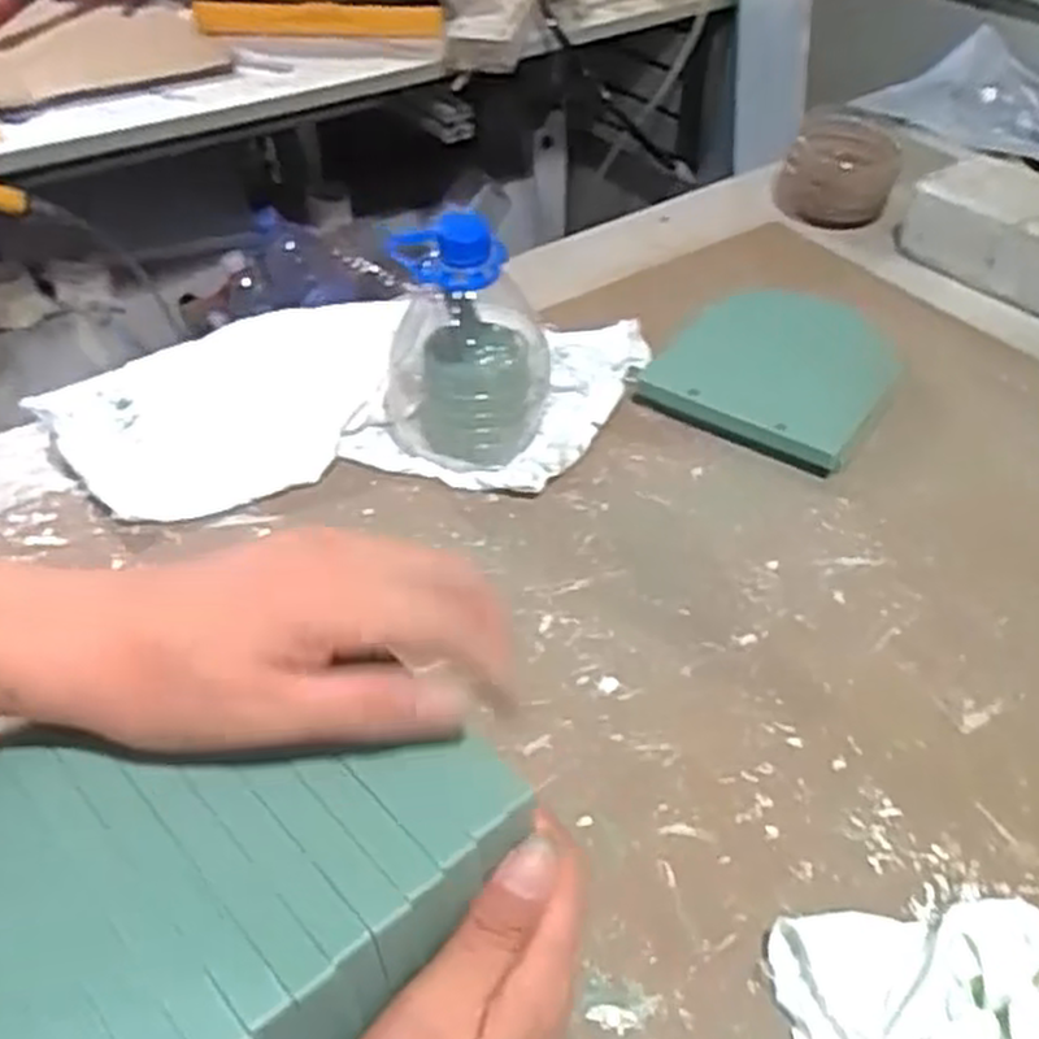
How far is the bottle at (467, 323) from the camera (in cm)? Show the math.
Edge pixels: (473, 210), (460, 470)
Real size ≈ 15.7 cm
Size in pixels = sqrt((473 - 460)^2 + (470 - 210)^2) = 260 px
Focal length ≈ 970 px
Distance from the camera = focal length * real size / size in pixels = 970 * 15.7 / 260 = 58.6 cm
